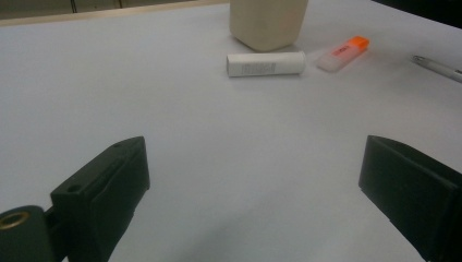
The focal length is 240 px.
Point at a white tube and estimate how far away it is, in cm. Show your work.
Location: (264, 64)
Opposite edges: (226, 65), (305, 63)
Span in the image = sqrt((305 - 226)**2 + (65 - 63)**2) = 79 px
True span ~ 8.9 cm
Depth = focal length * true span / span in the image = 240 * 8.9 / 79 = 27.0 cm
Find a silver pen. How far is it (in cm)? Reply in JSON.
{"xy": [439, 68], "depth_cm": 31.7}
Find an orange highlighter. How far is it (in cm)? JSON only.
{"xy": [342, 52], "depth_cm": 30.3}
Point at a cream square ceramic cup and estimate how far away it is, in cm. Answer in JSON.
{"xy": [269, 22], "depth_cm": 28.1}
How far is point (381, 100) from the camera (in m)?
0.255
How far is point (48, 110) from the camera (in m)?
0.205
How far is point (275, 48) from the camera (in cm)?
31.5
